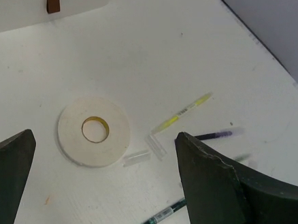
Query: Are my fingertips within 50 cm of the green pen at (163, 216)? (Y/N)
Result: Y
